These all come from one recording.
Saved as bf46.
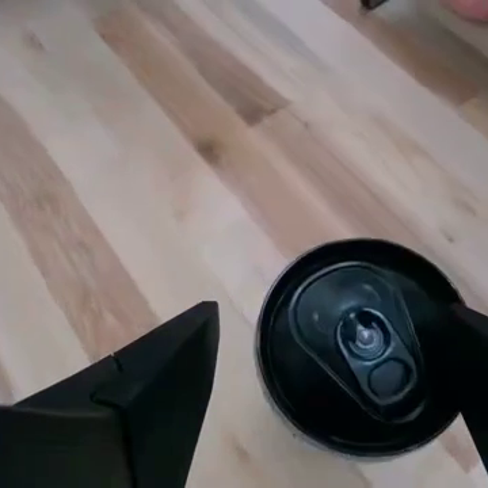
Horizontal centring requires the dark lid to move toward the left.
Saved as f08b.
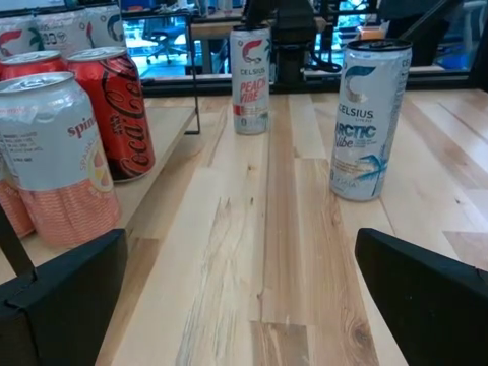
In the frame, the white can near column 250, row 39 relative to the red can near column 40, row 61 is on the right.
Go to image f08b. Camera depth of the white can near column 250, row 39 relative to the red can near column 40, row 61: farther.
